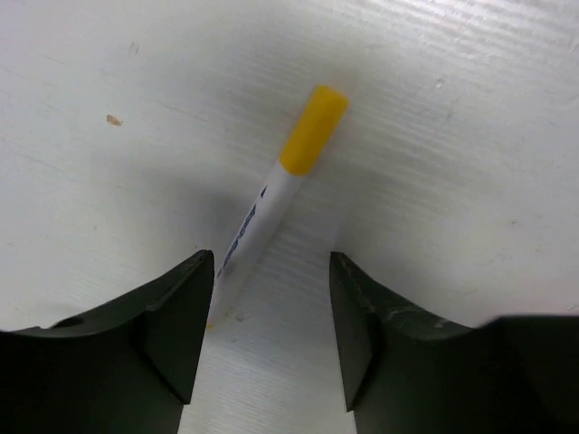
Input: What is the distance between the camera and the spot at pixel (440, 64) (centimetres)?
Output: 11.3
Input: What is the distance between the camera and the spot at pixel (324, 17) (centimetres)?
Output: 11.3
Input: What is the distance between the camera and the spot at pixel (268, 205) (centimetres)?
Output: 14.5
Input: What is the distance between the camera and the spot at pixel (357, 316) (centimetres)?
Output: 9.1
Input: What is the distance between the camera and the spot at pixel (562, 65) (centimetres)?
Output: 10.7
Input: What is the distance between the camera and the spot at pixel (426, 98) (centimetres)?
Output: 11.8
